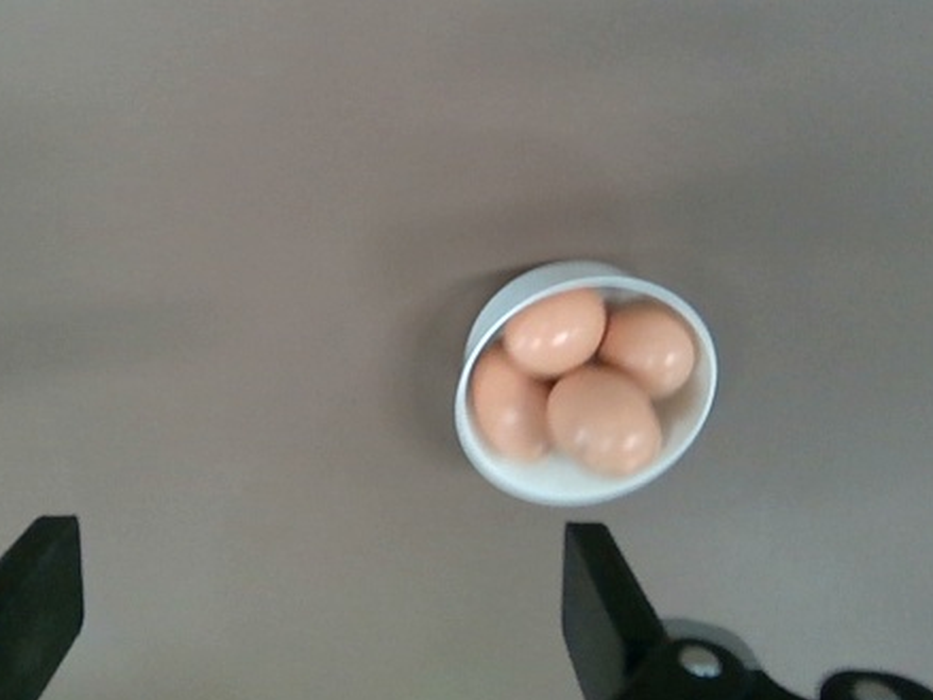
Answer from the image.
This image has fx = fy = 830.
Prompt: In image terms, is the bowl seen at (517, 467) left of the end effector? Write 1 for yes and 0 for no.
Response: 0

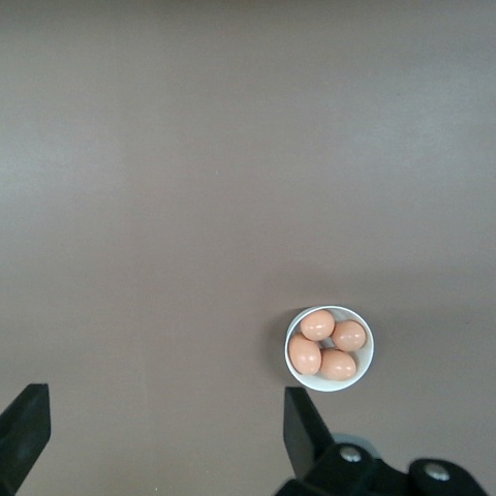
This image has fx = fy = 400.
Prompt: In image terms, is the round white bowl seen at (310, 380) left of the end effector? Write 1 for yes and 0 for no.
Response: 0

